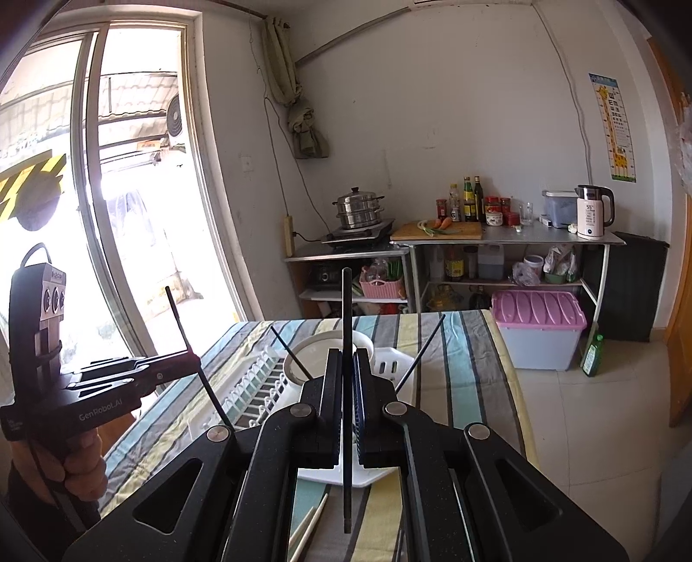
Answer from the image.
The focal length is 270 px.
Query: What's the z-distance of the spot at pixel (144, 205) from the camera?
Result: Roughly 1928 mm
Query: depth from camera for the spot at pixel (146, 266)
Result: Roughly 2031 mm
Query: How far does the spot at pixel (478, 132) sit from the purple-lidded bin at (540, 320)?
Result: Roughly 1011 mm
Query: How far is the spot at pixel (460, 124) beyond the purple-lidded bin at (540, 320) as seen from the camera?
Result: Roughly 195 mm
